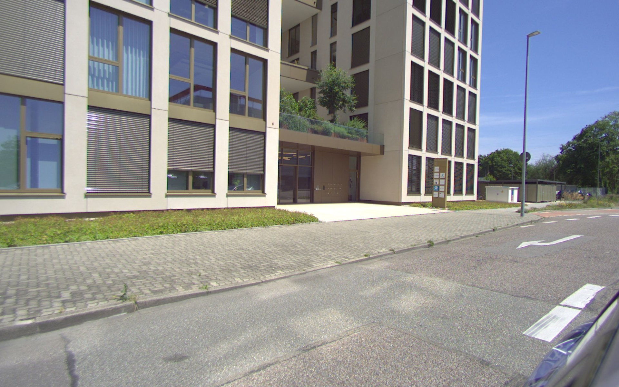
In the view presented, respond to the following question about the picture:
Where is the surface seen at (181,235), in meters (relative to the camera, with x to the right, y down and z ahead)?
(-3.48, 1.23, 9.00)

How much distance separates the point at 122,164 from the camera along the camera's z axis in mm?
12033

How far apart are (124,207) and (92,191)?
115 centimetres

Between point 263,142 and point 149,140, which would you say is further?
point 263,142

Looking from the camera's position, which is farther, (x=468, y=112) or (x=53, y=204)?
(x=468, y=112)

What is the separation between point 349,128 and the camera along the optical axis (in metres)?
25.2

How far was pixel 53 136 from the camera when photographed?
35.3 feet

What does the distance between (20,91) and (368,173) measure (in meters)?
21.9

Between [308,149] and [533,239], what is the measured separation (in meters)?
15.9

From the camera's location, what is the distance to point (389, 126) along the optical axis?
2514 cm

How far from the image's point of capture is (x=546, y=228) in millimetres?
12979

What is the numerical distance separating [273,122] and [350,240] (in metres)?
8.97

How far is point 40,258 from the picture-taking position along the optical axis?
20.2 feet

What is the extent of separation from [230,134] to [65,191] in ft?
21.9

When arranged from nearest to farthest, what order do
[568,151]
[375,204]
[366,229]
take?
[366,229]
[375,204]
[568,151]

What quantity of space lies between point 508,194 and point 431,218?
1053 inches

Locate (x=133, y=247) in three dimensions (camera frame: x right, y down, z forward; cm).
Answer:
(-392, 128, 731)

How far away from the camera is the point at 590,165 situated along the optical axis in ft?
205

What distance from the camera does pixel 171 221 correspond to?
9.68m

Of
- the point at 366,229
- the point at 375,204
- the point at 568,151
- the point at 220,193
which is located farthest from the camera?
the point at 568,151

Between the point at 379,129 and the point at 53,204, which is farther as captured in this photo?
the point at 379,129

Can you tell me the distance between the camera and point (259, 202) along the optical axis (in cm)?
1586

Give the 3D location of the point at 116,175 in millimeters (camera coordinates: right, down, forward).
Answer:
(-7010, -523, 11903)
